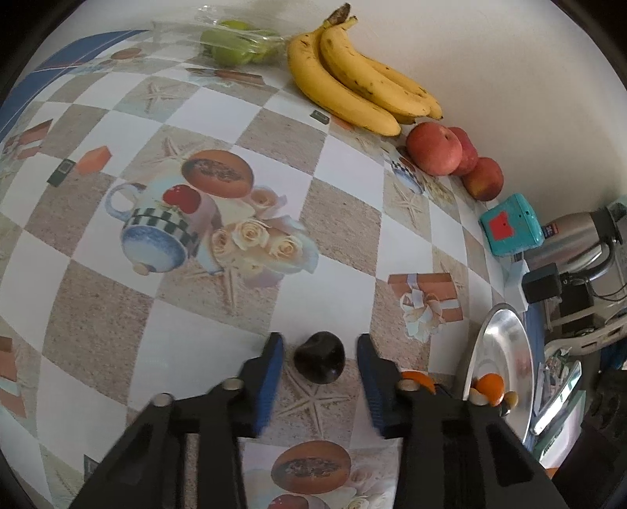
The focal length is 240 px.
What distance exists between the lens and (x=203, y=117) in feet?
0.487

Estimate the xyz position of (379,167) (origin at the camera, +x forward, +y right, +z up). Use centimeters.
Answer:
(21.7, 6.2, 10.7)

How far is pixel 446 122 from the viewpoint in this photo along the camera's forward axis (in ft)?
0.991

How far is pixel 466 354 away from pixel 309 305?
174mm

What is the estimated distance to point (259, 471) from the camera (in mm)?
98

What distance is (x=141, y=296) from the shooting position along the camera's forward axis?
10.2 cm

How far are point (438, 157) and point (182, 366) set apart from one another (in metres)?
0.307

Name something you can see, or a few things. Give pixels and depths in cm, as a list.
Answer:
- small dark fruit [319, 363]: 11.4 cm
- table [219, 117]: 15.4 cm
- silver plate [500, 340]: 23.3 cm

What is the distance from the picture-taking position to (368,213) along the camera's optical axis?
18.9 centimetres

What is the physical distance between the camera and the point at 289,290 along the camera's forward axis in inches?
5.55

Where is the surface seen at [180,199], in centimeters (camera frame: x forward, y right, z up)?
(12.6, -8.5, 4.7)

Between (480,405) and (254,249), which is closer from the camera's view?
(480,405)

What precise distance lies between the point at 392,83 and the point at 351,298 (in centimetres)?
23.6

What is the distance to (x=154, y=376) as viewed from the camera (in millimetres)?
93

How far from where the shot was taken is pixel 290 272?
0.145 m

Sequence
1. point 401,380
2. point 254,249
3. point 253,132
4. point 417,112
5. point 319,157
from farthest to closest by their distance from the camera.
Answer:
point 417,112, point 319,157, point 253,132, point 254,249, point 401,380

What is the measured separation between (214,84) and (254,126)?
0.081m

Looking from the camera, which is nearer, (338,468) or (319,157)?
(338,468)
